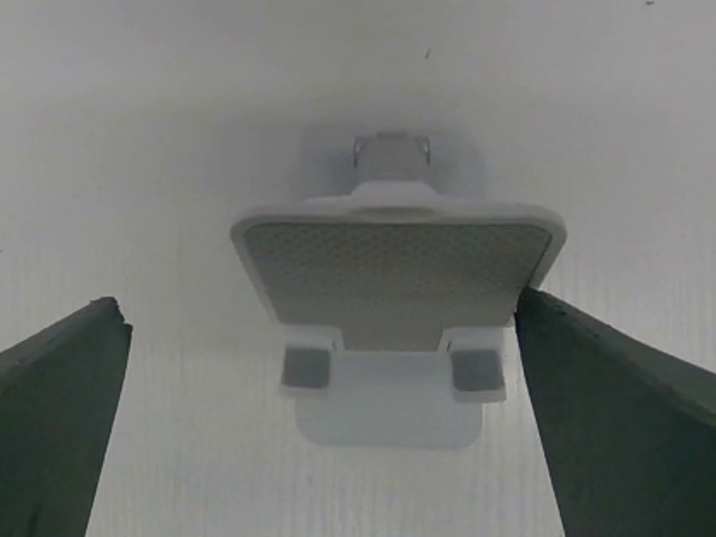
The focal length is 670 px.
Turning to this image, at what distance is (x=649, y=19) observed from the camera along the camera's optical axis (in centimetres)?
23.3

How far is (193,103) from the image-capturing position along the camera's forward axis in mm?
242

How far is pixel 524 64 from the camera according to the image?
0.774 ft

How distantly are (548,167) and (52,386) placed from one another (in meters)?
0.184

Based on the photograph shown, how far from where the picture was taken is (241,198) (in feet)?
0.802

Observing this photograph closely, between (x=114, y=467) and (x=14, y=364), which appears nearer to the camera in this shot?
(x=14, y=364)

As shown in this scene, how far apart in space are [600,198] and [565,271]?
29 mm

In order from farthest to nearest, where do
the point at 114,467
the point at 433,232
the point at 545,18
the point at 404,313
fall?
the point at 114,467
the point at 545,18
the point at 404,313
the point at 433,232

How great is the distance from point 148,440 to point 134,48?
14.7 centimetres

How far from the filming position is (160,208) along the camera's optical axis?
0.246 meters

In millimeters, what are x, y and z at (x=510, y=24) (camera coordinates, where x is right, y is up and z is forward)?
(54, 87, 235)

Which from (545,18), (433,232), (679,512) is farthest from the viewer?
(545,18)

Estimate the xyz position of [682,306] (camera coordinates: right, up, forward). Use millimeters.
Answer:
(114, -13, 242)

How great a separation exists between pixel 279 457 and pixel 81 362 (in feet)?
0.472

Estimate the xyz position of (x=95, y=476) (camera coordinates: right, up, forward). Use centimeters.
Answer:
(-5.1, -4.0, 12.8)

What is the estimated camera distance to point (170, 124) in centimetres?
24.3

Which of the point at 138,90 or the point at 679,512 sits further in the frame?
the point at 138,90

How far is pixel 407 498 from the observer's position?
0.252m

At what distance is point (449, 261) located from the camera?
0.137 m

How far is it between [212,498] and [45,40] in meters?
0.184

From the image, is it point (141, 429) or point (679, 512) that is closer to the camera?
point (679, 512)

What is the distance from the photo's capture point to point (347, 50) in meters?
0.238

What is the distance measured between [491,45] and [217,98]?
0.101 meters
